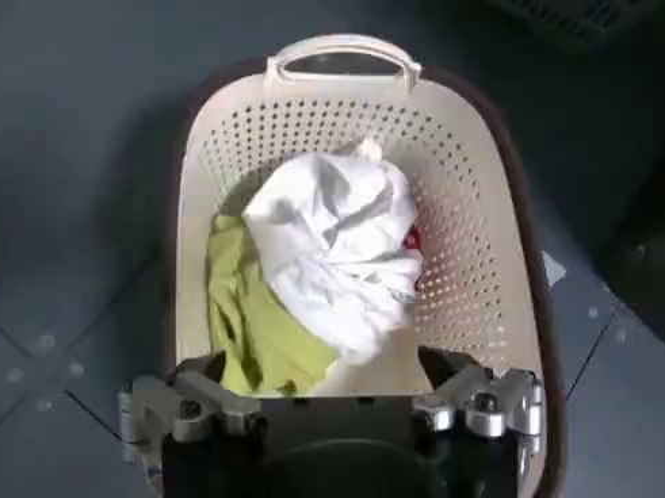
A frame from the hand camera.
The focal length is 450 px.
Distance from camera to the spot at pixel column 428, row 140: does it exceed 30 cm?
Answer: Yes.
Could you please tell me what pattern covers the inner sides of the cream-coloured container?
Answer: Its sides are covered with rows of small holes.
How far off is the spot at pixel column 355, row 107 from whoever took this picture?
Answer: 45.1 cm.
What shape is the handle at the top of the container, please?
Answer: A curved arch
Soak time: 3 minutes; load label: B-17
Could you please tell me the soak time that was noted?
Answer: The soak time noted is 3 minutes.
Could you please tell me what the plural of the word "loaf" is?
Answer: The plural of "loaf" is "loaves".
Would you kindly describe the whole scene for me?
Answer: A cream-coloured basket sits on a dark tiled floor, seen from above, with a white cloth and a yellowish-green cloth inside it. A bit of something red shows beside the white cloth. A black and silver gripper reaches in from the bottom of the view.
